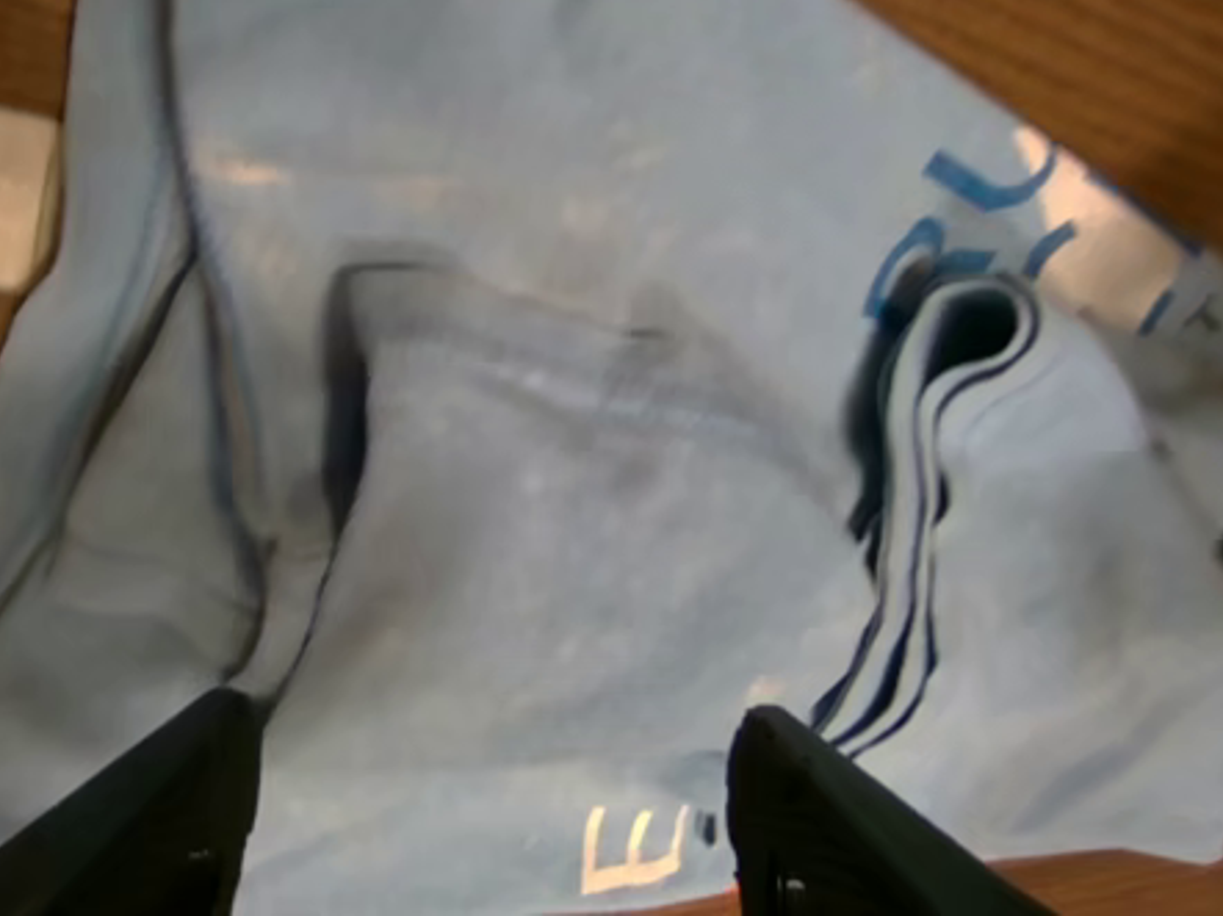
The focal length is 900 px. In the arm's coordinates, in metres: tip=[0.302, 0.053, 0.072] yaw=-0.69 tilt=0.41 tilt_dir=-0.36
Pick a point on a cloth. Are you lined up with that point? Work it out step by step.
Cloth: at (493, 446)
Spot straight below the gripper: (359, 519)
Offset right in the image ≈ 0.024 m
Offset up in the image ≈ 0.009 m
Image right, in the arm's axes = (cos(yaw), sin(yaw)) = (cos(-0.69), sin(-0.69)) = (0.771, -0.637)
Image up, in the arm's axes = (-sin(yaw), cos(yaw)) = (0.637, 0.771)
Move = offset right * image right + offset up * image up = 0.024 * (0.771, -0.637) + 0.009 * (0.637, 0.771) = (0.024, -0.008) m
Target = tip + move = (0.302, 0.053) + (0.024, -0.008) = (0.326, 0.045) m
Distance to move = sqrt(0.024^2 + (-0.008)^2) = 0.025 m
Lined up (within 0.02 m)? 0.025 >= 0.02, so no
